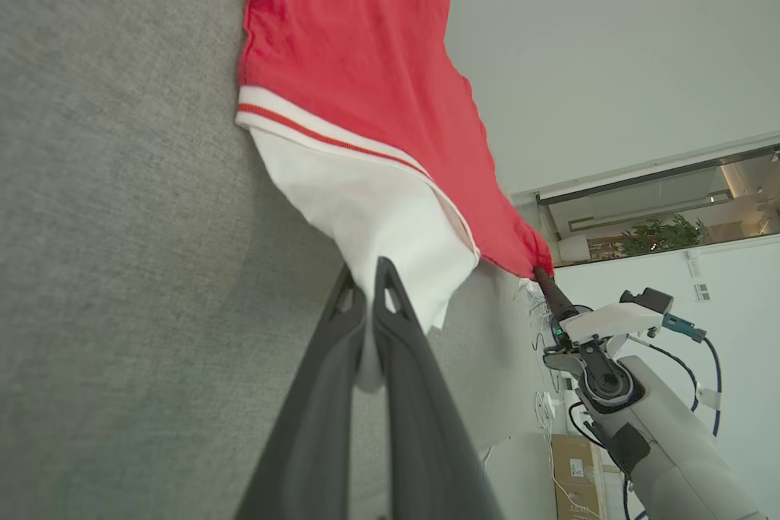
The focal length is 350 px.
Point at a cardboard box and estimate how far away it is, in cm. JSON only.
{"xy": [574, 461], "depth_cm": 222.5}
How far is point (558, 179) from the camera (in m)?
1.15
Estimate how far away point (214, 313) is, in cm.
12.8
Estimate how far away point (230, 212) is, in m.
0.13
